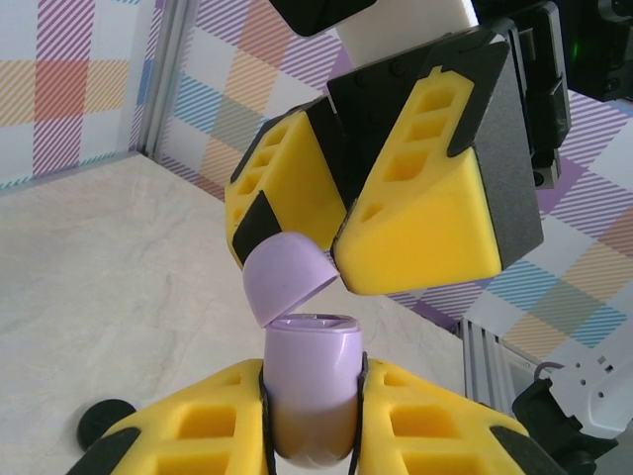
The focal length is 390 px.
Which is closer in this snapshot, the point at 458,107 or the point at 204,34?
the point at 458,107

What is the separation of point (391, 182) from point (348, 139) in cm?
7.5

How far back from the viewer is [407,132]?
0.100 metres

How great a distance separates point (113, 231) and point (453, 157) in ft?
1.858

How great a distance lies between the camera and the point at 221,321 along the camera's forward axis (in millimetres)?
505

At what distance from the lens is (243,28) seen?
26.79 inches

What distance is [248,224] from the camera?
0.123 meters

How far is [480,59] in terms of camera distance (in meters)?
0.100

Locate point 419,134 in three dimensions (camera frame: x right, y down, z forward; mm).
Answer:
(28, -27, 101)

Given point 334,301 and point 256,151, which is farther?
point 334,301

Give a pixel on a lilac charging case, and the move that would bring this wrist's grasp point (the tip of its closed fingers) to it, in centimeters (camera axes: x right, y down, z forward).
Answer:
(312, 361), offset (-0.1, -1.3, -2.3)

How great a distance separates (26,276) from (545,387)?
59.8cm

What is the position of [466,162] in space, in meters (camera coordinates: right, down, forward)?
(0.033, -0.016, 0.082)

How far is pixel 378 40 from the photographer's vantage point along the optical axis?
0.474 feet

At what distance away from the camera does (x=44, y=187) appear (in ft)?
1.862

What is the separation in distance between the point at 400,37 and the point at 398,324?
576 mm

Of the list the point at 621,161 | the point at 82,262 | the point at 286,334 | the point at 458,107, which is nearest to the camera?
the point at 286,334

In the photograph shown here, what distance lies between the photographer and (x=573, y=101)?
57.4 cm
